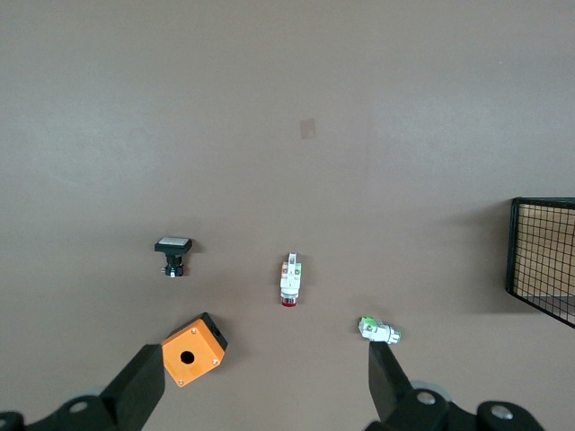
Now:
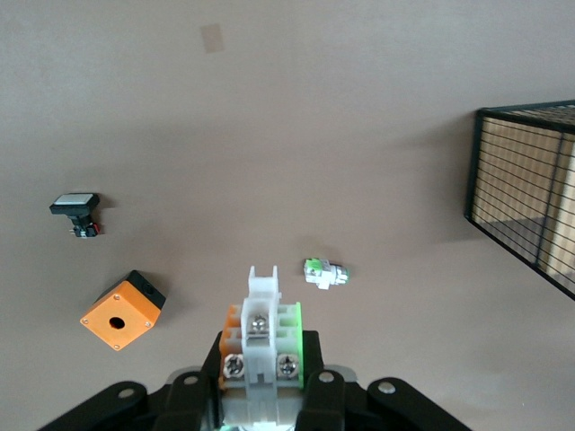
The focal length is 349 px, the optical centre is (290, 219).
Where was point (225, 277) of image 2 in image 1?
[285, 328]
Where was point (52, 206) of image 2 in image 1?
[156, 245]
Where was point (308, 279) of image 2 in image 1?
[364, 334]
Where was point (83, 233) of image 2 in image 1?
[172, 271]
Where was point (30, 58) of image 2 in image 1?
[170, 132]
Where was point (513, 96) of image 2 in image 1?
[543, 190]
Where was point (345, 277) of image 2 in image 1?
[397, 337]
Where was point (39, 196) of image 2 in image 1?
[144, 236]
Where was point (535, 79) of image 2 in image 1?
[559, 178]
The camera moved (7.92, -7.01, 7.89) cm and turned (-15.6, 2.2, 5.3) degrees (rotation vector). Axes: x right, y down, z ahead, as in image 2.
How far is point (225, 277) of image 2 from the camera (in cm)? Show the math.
In image 1: (285, 328)
Lens distortion: small
Corrected for the turn = (285, 328) rotated by (15.6, -2.2, -5.3) degrees = (277, 230)
Shift in x = 277 - 225 = 52 px
Pixels from centre = 277 - 290 = -13 px
Depth = (focal length * move right - pixels from centre * move ahead) / shift = (349 * 7.92 - (-13) * 7.89) / 52 = (2764.08 - (-102.57)) / 52 = 2866.65 / 52 = 55.1 cm
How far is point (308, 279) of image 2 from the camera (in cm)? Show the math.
In image 1: (364, 334)
Lens distortion: small
Corrected for the turn = (364, 334) rotated by (15.6, -2.2, -5.3) degrees = (352, 229)
Shift in y = 229 - 279 = -50 px
Pixels from centre = 229 - 219 = 10 px
Depth = (focal length * move down - pixels from centre * move ahead) / shift = (349 * (-7.01) - 10 * 7.89) / (-50) = (-2446.49 - 78.9) / (-50) = -2525.39 / (-50) = 50.5 cm
